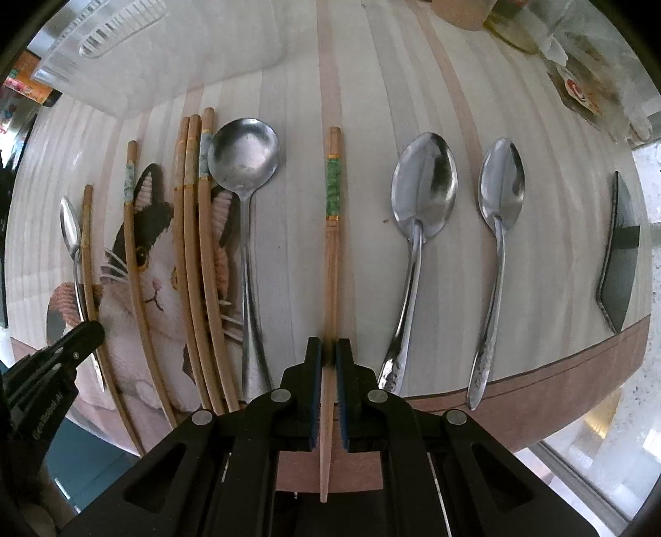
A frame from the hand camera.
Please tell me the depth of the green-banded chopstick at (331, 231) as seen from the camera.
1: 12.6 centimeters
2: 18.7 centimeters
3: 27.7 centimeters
1

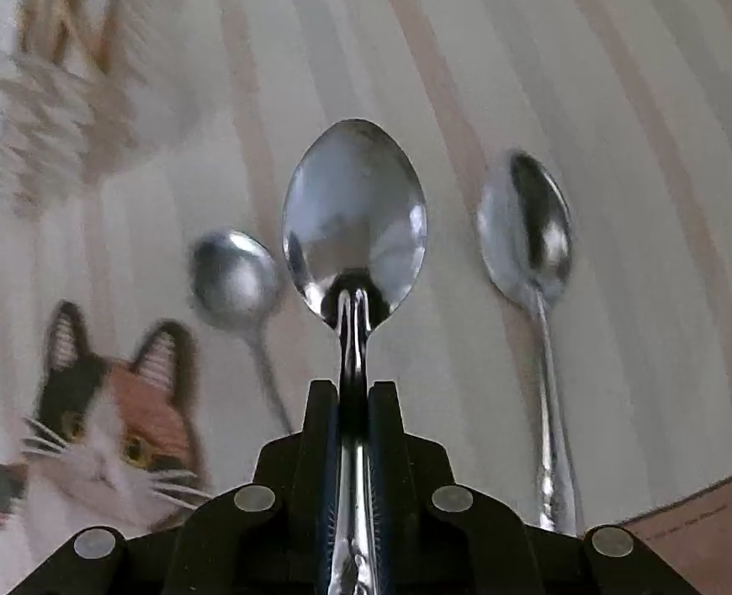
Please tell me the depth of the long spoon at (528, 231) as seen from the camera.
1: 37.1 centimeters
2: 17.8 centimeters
2

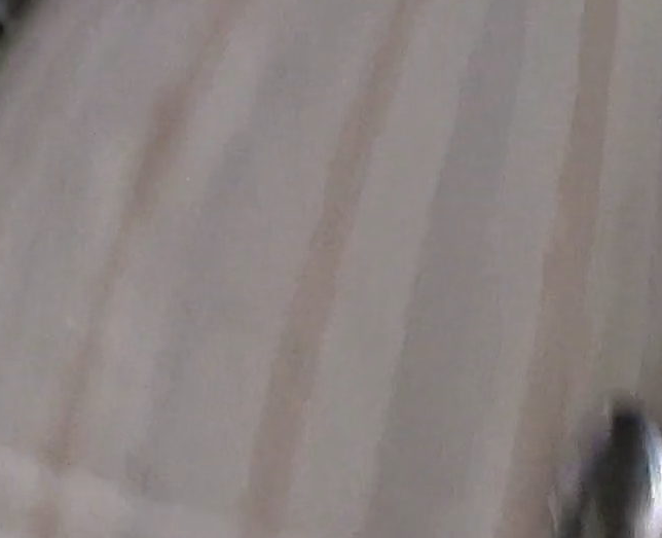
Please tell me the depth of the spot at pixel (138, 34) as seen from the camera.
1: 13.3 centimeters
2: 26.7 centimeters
2

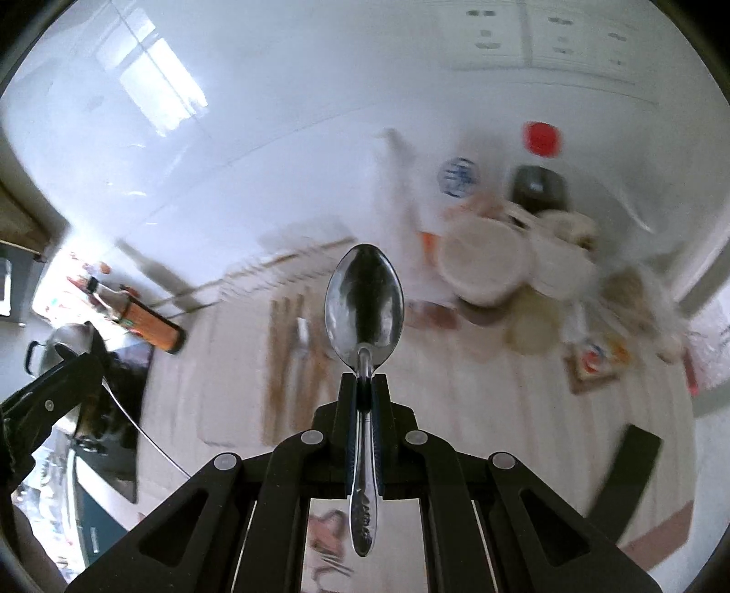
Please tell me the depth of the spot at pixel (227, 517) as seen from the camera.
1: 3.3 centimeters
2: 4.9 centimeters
2

